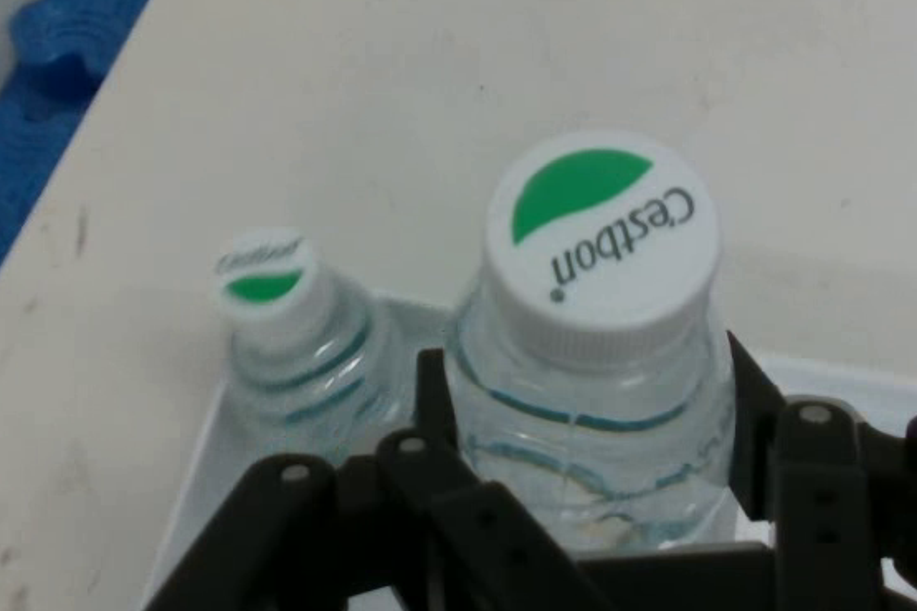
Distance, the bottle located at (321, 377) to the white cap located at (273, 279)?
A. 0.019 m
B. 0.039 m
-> B
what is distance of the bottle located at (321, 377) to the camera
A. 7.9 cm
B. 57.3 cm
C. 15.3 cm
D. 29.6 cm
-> D
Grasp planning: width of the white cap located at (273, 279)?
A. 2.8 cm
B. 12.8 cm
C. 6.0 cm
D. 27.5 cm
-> A
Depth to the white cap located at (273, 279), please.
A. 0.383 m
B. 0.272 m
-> B
